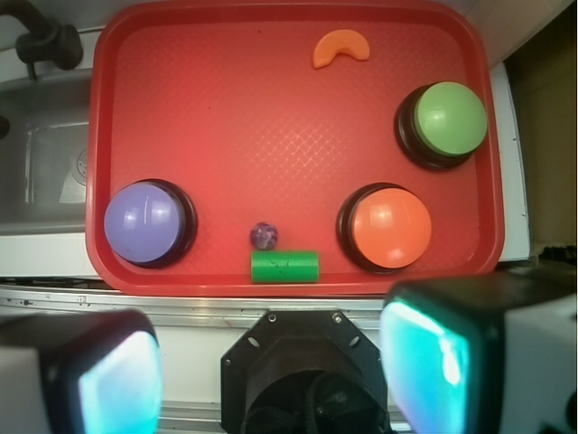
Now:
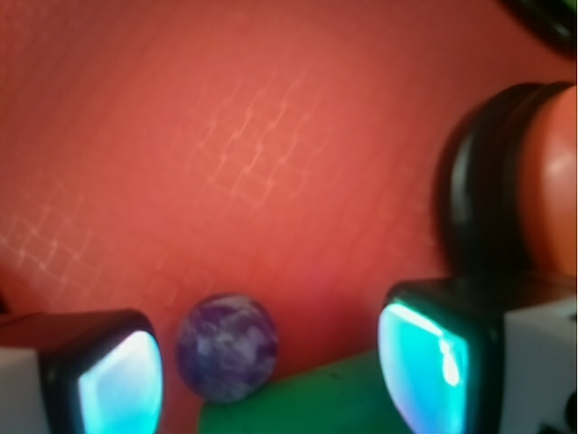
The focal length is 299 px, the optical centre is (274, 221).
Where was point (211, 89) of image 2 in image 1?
[277, 158]
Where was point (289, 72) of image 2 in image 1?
[303, 158]
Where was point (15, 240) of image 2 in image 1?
[203, 190]
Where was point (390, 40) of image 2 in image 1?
[342, 154]
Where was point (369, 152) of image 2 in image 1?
[322, 192]
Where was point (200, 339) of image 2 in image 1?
[258, 229]
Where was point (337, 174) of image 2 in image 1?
[309, 196]
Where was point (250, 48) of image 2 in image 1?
[293, 147]
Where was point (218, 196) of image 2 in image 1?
[270, 193]
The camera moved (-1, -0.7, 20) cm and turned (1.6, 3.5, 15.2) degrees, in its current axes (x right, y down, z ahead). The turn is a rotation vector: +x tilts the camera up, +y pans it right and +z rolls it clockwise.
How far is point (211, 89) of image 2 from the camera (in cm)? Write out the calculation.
Same point in image 1: (277, 158)
Lens distortion: small
Without the rotation = (277, 158) rotated by (-1.6, -3.5, -15.2) degrees = (243, 170)
Disparity in y = 170 - 89 = 81 px
Pixels from centre = 170 - 221 = -51 px
Depth = (focal length · move down - pixels from centre · move ahead) / disparity = (299 · (-0.7) - (-51) · 20) / 81 = (-209.3 - (-1020)) / 81 = 810.7 / 81 = 10.0 cm
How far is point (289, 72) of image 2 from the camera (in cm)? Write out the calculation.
Same point in image 1: (303, 158)
Lens distortion: small
Without the rotation = (303, 158) rotated by (-1.6, -3.5, -15.2) degrees = (268, 164)
Disparity in y = 164 - 72 = 92 px
Pixels from centre = 164 - 221 = -57 px
Depth = (focal length · move down - pixels from centre · move ahead) / disparity = (299 · (-0.7) - (-57) · 20) / 92 = (-209.3 - (-1140)) / 92 = 930.7 / 92 = 10.1 cm
